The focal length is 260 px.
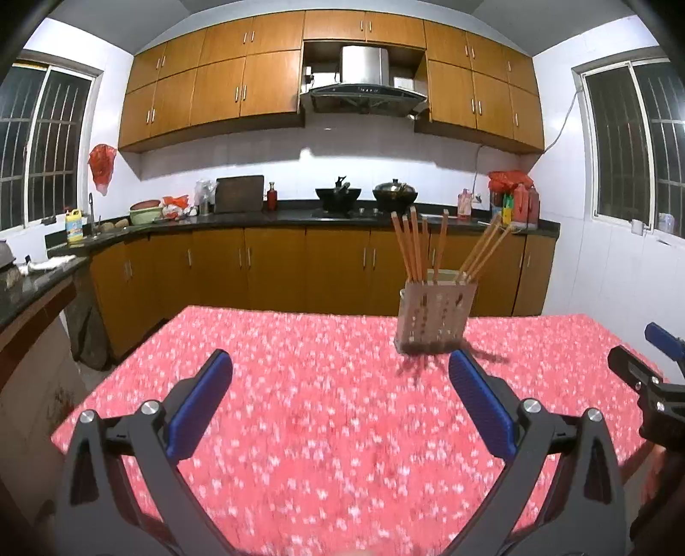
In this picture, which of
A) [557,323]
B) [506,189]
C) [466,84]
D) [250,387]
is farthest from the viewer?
[506,189]

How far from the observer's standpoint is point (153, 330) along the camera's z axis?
5.100 ft

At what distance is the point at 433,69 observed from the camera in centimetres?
137.6

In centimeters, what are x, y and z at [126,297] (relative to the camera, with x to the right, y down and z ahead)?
(-136.1, 11.2, 124.9)

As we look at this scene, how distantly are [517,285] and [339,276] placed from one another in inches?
53.16

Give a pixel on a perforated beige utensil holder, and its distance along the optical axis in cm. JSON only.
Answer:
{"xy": [435, 314], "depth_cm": 44.1}

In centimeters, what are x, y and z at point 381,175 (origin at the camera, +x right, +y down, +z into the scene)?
(31.5, -82.3, 196.1)

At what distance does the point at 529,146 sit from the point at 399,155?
116.6 centimetres

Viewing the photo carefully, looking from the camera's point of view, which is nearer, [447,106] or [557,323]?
[557,323]

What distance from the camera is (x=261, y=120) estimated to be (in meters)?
1.589

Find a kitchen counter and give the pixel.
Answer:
(256, 216)

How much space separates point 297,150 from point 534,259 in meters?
2.038

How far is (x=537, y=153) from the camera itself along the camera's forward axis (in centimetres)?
164.9

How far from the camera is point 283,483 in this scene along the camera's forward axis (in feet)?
0.694

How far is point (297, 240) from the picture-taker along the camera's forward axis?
1.531 meters

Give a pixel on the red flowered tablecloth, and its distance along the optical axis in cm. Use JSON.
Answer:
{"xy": [299, 427], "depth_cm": 29.4}

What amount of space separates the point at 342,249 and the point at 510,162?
1861 mm

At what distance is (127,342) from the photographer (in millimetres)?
1253

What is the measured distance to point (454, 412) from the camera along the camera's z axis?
314mm

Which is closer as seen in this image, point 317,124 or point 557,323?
point 557,323
